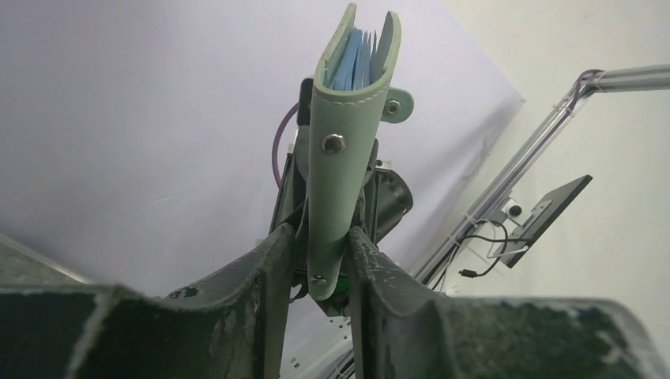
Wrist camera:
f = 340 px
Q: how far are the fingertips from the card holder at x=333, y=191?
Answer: My estimate: 3.8 cm.
